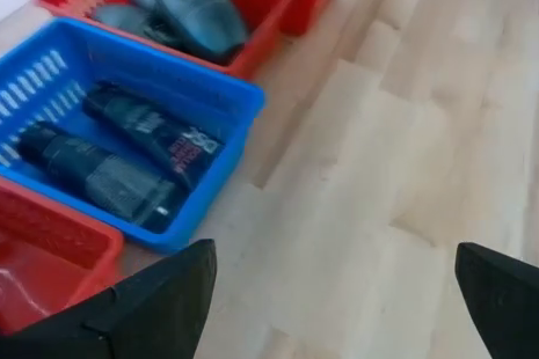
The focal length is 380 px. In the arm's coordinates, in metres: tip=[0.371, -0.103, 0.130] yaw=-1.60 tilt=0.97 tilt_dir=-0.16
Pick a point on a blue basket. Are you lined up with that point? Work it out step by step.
Blue basket: pixel (208, 177)
Going straight down, the gripper lands at: (282, 349)
Error right in the image: about -0.049 m
Error up in the image: about 0.069 m
Image right, in the arm's axes = (cos(yaw), sin(yaw)) = (cos(-1.60), sin(-1.60)) = (-0.029, -1.000)
Image up, in the arm's axes = (-sin(yaw), cos(yaw)) = (1.000, -0.029)
Move = error right * image right + error up * image up = -0.049 * (-0.029, -1.000) + 0.069 * (1.000, -0.029) = (0.070, 0.047) m
New position = tip + move = (0.371, -0.103) + (0.070, 0.047) = (0.441, -0.056) m
Length of the move = sqrt(0.070^2 + 0.047^2) = 0.084 m
Lined up (within 0.02 m)? 0.084 >= 0.02, so no
